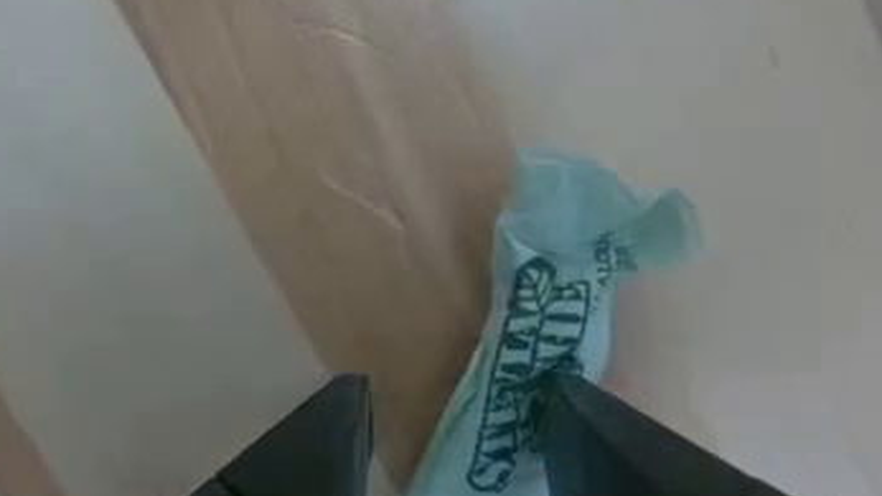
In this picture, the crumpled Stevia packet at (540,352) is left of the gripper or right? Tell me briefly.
Relative to my fingers, the crumpled Stevia packet at (540,352) is on my right.
